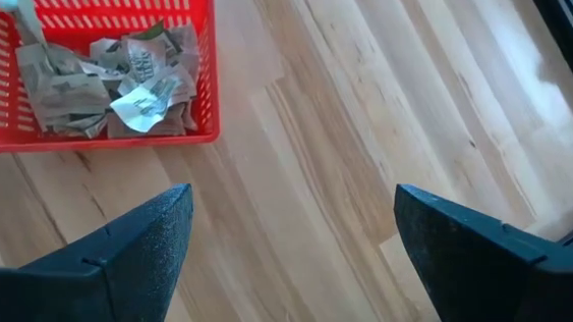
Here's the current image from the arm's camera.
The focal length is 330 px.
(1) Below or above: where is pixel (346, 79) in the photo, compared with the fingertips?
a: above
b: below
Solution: a
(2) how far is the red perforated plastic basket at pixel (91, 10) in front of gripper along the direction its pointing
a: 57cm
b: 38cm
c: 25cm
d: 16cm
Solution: d
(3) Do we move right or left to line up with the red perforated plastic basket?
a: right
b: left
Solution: b
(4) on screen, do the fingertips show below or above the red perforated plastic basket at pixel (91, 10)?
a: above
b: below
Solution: b
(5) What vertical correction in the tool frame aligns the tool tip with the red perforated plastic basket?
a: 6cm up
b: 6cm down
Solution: a
